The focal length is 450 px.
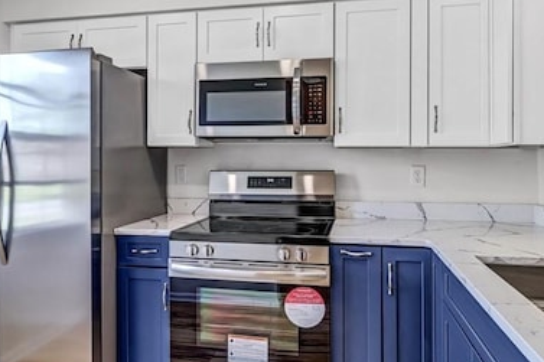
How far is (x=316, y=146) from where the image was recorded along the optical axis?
8.94 feet

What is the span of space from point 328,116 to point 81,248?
139cm

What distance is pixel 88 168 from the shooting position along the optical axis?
209cm

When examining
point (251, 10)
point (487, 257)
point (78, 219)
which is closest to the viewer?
point (487, 257)

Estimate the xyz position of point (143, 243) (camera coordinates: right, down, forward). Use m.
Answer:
(-0.65, 0.31, 2.28)

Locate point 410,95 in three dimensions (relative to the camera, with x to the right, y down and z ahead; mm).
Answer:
(721, -445, 2391)

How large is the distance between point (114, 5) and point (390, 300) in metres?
2.24

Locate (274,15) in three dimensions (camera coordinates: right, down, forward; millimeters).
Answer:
(14, -918, 2508)

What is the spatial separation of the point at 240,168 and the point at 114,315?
3.63 feet

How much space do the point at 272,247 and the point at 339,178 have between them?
815 millimetres

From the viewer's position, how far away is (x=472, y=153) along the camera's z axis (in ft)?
8.51

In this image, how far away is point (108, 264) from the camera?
7.33ft

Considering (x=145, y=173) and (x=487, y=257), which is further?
(x=145, y=173)

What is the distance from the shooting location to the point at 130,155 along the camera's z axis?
2457 mm

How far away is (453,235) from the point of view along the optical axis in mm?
2106

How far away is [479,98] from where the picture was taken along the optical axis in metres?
2.33

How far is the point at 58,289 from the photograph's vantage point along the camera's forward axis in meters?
2.15

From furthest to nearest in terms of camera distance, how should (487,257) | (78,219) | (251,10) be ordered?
(251,10) > (78,219) > (487,257)

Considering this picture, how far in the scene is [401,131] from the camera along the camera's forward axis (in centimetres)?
241

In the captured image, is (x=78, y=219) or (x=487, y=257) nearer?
(x=487, y=257)

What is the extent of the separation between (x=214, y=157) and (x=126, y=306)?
1030 millimetres

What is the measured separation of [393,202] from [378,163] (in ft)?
0.79

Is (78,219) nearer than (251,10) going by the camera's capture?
Yes
